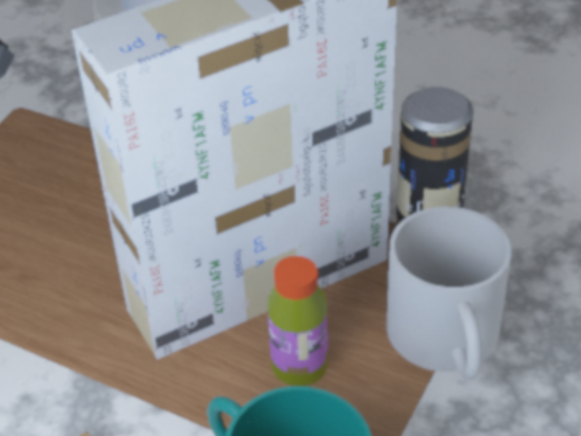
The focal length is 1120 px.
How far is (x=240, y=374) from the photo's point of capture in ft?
2.78

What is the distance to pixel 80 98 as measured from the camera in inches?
43.46

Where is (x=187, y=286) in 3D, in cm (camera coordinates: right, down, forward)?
(-7.6, 5.1, 82.5)

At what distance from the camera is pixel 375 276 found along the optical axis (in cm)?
91.7

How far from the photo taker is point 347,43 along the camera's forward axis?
2.484ft

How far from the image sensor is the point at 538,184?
991mm

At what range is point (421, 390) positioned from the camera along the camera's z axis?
83.4 centimetres

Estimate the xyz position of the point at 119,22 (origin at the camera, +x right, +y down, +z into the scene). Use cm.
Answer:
(-10.9, -12.5, 71.0)

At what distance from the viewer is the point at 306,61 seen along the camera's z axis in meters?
0.75

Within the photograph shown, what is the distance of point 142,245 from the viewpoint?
2.542 ft

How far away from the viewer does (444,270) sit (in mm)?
887
